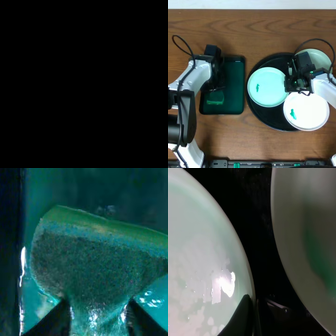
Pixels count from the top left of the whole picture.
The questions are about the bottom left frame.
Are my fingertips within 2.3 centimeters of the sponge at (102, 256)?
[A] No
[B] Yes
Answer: [A]
